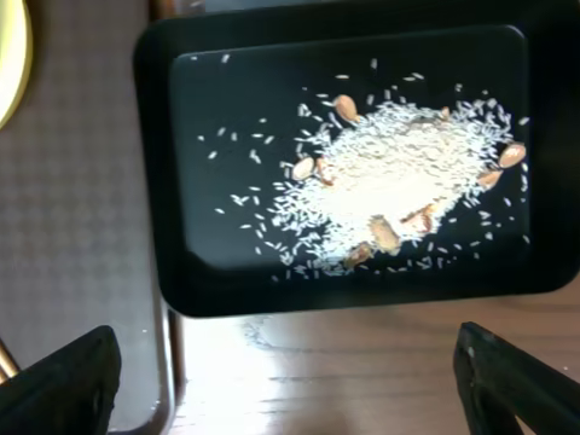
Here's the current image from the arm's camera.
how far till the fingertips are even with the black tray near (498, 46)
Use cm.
22.1

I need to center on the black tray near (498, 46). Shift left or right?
right

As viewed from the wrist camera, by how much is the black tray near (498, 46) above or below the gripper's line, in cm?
6.6 up

